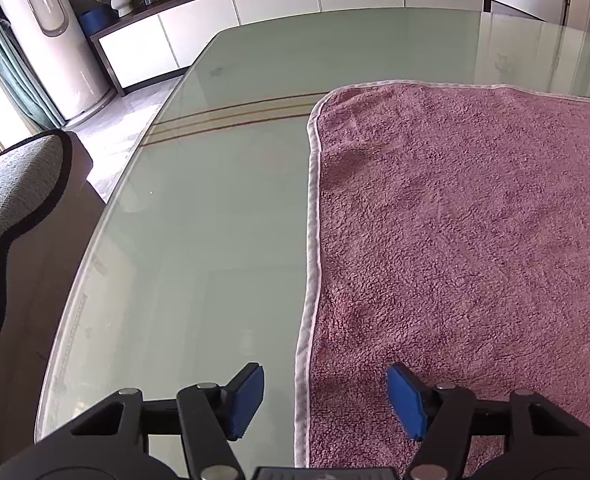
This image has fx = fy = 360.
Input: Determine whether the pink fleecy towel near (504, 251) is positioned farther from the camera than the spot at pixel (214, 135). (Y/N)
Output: N
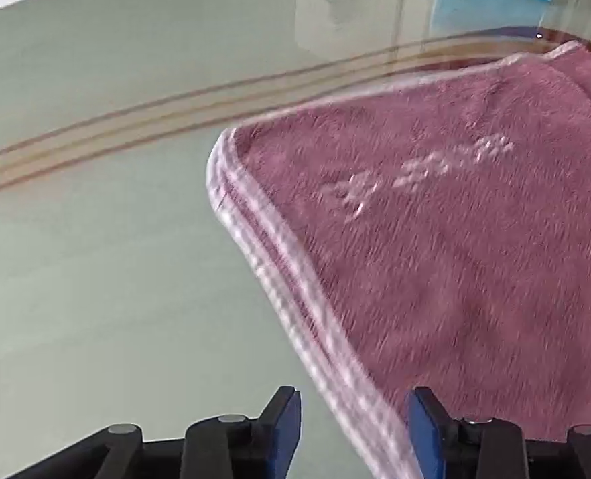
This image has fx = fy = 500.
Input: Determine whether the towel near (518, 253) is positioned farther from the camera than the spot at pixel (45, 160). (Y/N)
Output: N
